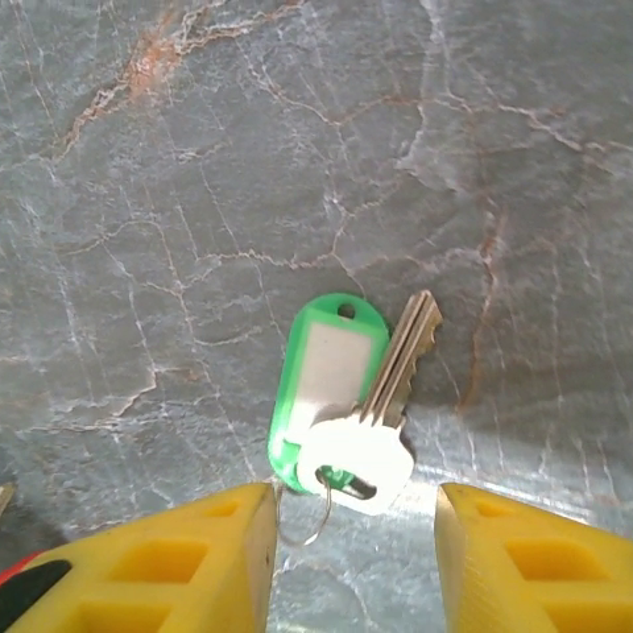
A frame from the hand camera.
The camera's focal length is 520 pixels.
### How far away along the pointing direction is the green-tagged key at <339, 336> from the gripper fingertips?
The green-tagged key at <339, 336> is 3.0 cm ahead.

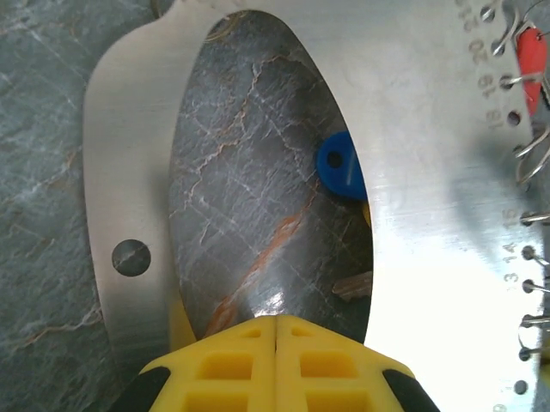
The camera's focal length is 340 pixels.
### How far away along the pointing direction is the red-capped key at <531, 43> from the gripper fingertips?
The red-capped key at <531, 43> is 12.8 cm ahead.

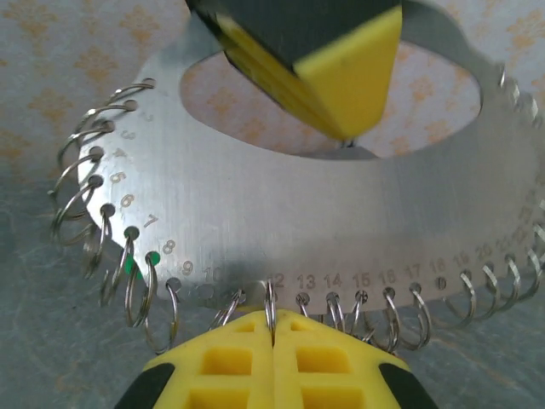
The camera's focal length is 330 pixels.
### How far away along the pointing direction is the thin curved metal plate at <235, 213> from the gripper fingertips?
The thin curved metal plate at <235, 213> is 2.9 cm ahead.

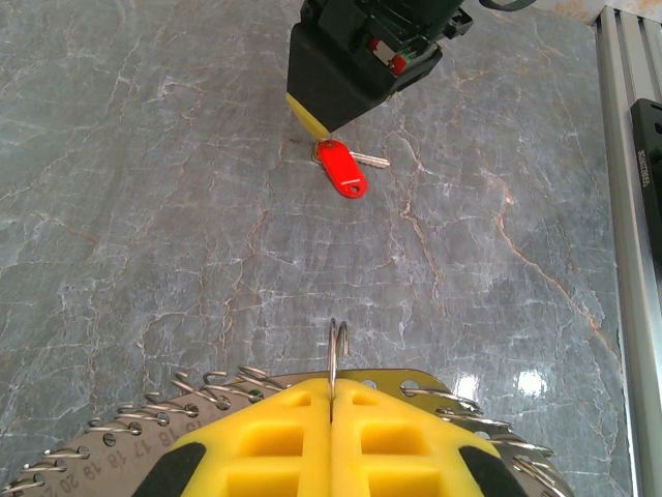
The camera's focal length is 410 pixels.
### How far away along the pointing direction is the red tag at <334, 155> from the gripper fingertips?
The red tag at <334, 155> is 20.2 cm ahead.

